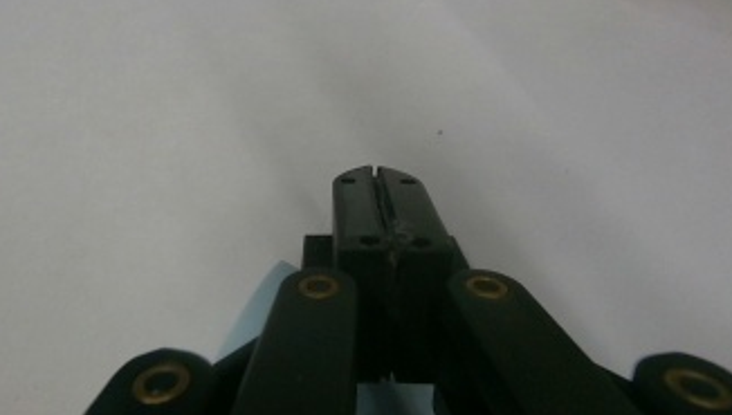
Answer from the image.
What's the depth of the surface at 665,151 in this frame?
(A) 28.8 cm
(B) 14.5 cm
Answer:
B
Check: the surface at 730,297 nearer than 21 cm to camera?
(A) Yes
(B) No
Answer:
A
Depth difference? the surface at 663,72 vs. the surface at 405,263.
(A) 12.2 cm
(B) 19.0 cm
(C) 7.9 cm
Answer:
C
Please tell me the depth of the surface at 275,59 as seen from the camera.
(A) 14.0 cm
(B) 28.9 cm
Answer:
A
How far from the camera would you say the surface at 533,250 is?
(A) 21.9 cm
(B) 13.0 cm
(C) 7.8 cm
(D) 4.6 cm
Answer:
B
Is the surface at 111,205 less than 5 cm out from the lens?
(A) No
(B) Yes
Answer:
A
